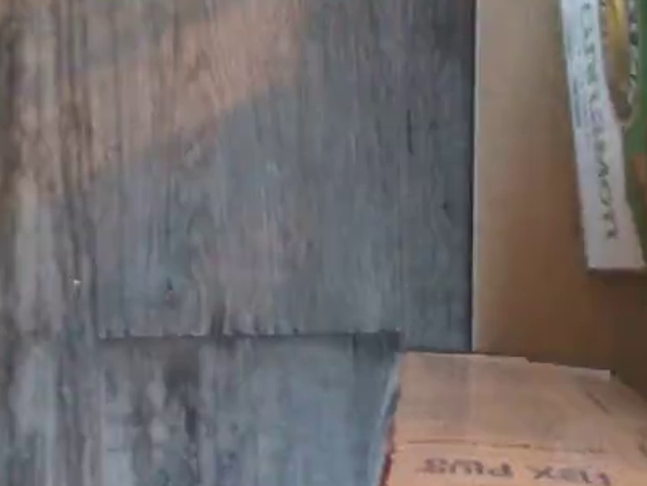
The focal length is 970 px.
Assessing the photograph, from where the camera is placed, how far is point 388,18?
41.4cm

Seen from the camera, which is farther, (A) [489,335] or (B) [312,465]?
(B) [312,465]

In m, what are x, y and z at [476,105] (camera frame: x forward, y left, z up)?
(0.332, -0.052, 0.047)

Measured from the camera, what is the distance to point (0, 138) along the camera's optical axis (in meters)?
0.429

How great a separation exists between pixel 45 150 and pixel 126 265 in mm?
60

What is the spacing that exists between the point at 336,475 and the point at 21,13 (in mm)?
238

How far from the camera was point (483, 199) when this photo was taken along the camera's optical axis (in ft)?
1.084

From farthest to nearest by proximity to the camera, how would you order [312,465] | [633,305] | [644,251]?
[312,465], [633,305], [644,251]

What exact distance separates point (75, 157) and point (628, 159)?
0.838 ft

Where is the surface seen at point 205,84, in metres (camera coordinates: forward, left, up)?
(0.421, 0.050, 0.067)

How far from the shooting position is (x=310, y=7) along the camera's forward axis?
41.8 cm

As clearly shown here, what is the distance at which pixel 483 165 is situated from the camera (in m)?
0.331

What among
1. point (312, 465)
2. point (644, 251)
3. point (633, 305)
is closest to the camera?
point (644, 251)

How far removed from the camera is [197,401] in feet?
1.368

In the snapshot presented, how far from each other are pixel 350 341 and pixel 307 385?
0.087 ft

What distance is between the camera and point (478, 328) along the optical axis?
1.085ft

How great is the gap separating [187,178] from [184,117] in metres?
0.026

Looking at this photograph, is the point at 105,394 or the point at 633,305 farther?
the point at 105,394

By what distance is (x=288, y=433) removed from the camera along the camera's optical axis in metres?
0.413

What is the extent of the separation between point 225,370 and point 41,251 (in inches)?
3.71

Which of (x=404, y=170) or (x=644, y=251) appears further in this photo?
(x=404, y=170)

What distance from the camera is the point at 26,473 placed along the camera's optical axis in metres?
0.424

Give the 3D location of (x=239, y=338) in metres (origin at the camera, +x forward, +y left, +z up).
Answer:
(0.416, 0.036, -0.041)
